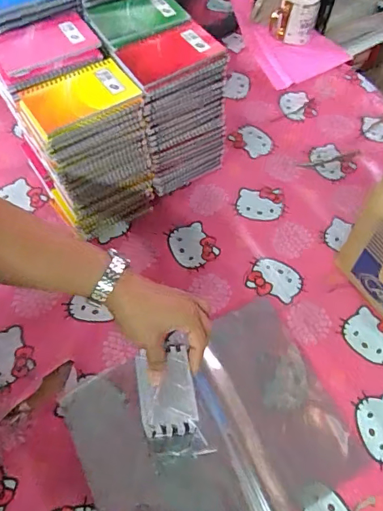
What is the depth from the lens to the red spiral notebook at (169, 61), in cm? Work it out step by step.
Opposite edges: (133, 78), (223, 44)
Actual size across the line of sight ≈ 13.2 cm
Apparent size = sqrt((223 - 133)^2 + (78 - 44)^2) = 96 px
Focal length ≈ 450 px
Depth = focal length * actual size / apparent size = 450 * 13.2 / 96 = 61.9 cm
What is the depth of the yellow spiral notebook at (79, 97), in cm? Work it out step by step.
Opposite edges: (21, 124), (129, 76)
Actual size across the line of sight ≈ 15.0 cm
Apparent size = sqrt((129 - 21)^2 + (124 - 76)^2) = 118 px
Depth = focal length * actual size / apparent size = 450 * 15.0 / 118 = 57.2 cm
